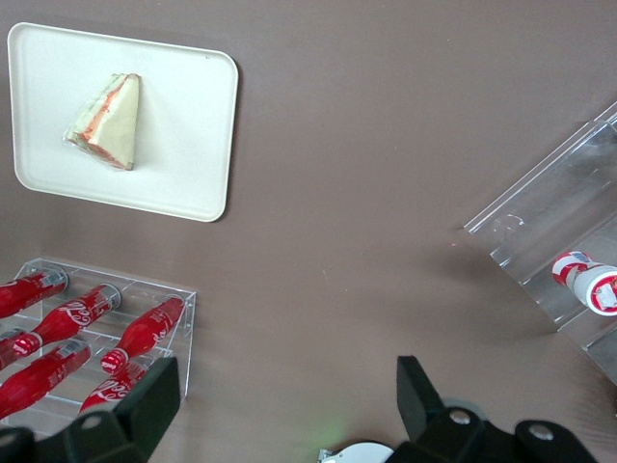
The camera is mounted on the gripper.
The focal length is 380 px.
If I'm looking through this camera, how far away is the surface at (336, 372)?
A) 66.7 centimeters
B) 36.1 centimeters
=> A
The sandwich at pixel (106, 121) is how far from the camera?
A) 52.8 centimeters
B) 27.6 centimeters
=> A
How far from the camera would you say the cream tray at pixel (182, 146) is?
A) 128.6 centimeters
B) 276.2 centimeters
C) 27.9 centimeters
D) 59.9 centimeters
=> D
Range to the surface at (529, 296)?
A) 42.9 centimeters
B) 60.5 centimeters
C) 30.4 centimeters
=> B
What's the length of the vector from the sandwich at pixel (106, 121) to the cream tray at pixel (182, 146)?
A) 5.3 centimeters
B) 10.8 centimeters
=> B
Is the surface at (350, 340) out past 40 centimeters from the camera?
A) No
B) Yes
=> B
